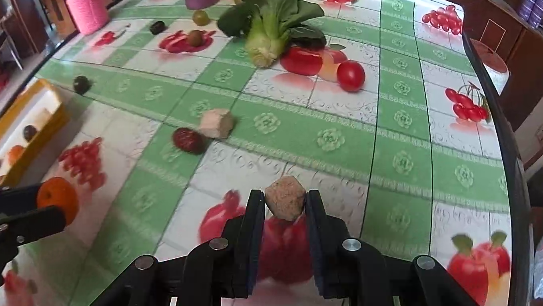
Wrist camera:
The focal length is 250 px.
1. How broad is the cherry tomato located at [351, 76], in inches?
1.1 inches
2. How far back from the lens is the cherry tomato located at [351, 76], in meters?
0.229 meters
